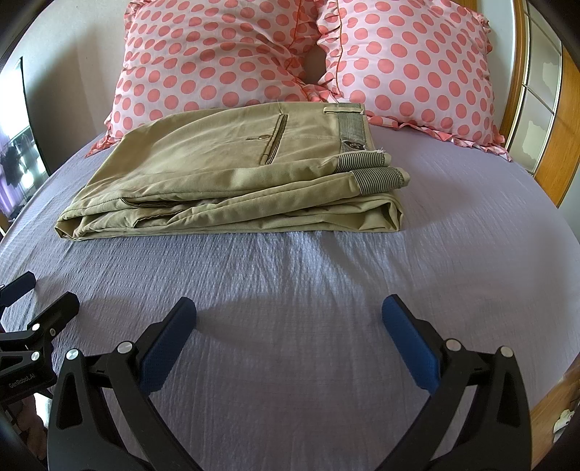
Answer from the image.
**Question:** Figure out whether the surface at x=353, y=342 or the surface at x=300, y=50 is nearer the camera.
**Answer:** surface at x=353, y=342

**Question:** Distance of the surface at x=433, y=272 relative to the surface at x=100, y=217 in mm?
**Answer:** 258

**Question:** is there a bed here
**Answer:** Yes

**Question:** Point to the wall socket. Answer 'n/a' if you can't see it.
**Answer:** n/a

